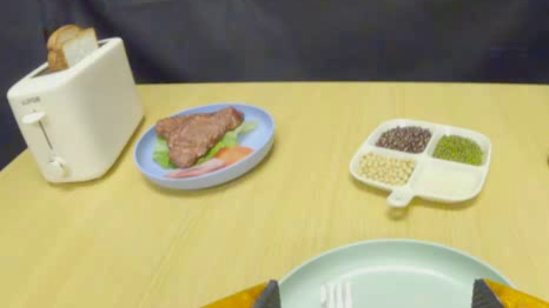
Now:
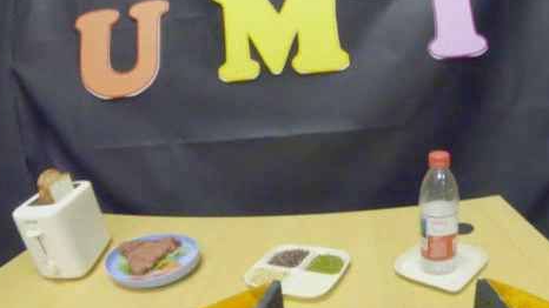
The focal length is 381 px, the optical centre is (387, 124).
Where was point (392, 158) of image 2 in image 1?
[504, 27]
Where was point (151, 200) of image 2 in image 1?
[200, 65]
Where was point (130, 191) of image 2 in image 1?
[172, 54]
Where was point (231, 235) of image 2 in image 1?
[314, 107]
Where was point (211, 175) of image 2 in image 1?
[278, 36]
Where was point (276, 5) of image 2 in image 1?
out of view
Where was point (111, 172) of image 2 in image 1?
[148, 32]
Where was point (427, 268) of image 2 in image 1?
out of view
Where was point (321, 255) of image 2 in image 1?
[449, 137]
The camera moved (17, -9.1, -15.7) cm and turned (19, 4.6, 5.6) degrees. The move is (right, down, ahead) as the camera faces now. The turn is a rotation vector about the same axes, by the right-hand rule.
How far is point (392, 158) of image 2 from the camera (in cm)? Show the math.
Match in image 1: (504, 27)
Lens distortion: too large to triangulate
Depth by eye ≈ 101.8 cm
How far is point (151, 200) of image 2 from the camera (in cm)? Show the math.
Match in image 1: (200, 65)
Lens distortion: too large to triangulate
Depth by eye ≈ 90.9 cm
